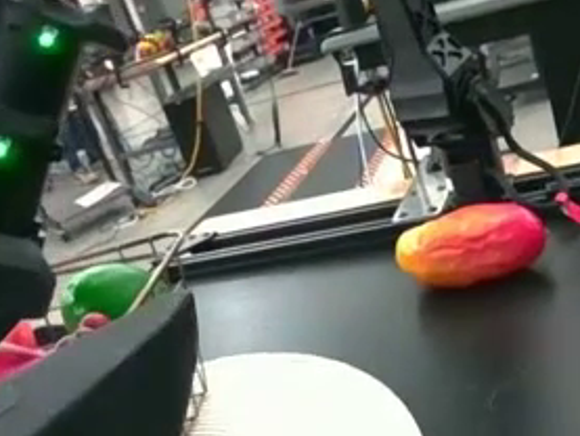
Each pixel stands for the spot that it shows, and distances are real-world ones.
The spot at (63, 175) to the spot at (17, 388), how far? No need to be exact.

~191 in

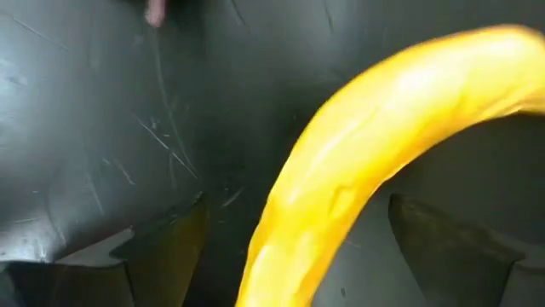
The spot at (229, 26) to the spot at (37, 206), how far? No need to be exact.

~5 in

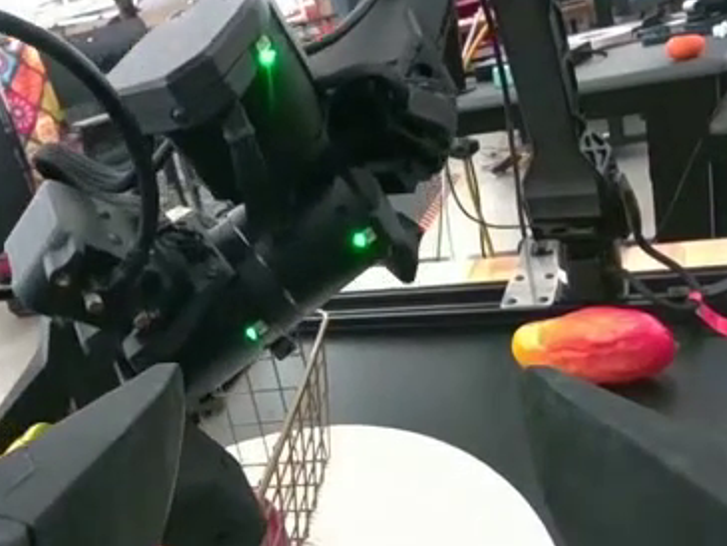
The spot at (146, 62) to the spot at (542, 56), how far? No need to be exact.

~14 in

